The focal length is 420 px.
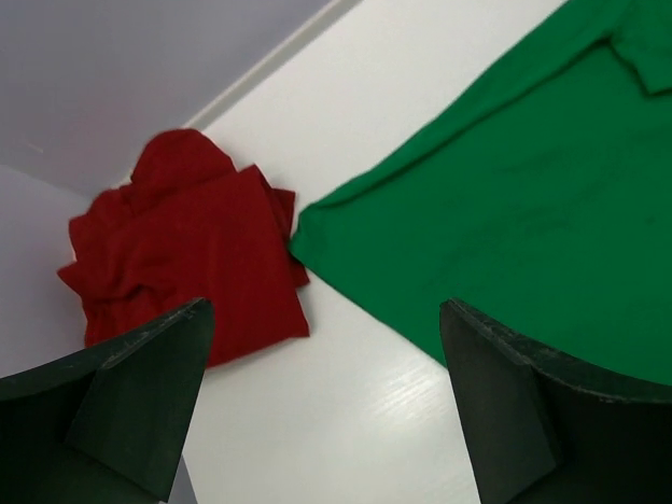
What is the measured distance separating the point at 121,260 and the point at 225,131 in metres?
0.210

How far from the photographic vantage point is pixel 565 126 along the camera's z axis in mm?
379

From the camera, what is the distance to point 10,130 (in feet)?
1.593

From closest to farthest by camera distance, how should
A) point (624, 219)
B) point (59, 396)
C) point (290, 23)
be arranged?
point (59, 396) < point (624, 219) < point (290, 23)

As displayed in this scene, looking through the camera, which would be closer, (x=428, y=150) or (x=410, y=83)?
(x=428, y=150)

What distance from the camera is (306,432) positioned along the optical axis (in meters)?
0.400

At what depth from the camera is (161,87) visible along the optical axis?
1.734 feet

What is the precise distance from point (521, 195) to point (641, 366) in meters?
0.165

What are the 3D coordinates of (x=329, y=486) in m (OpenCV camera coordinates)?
(-0.006, 0.213, 0.378)

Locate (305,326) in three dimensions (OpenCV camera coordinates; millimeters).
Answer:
(-30, 73, 411)

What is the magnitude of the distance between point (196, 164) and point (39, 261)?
213 millimetres

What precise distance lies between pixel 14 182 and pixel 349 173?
410 millimetres

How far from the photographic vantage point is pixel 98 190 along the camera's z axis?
612 millimetres

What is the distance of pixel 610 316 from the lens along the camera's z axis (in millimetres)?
326

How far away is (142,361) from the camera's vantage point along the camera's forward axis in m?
0.099

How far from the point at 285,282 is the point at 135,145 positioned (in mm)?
336

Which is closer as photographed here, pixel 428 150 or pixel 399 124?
pixel 428 150

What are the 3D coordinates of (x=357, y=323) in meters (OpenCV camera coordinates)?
(0.020, 0.070, 0.409)

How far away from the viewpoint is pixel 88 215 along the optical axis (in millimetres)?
485

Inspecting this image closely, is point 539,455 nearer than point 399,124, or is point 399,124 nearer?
point 539,455

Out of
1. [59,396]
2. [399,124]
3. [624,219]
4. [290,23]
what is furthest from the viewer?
[290,23]

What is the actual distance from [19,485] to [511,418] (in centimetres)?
8.8

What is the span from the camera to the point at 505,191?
38.4 centimetres
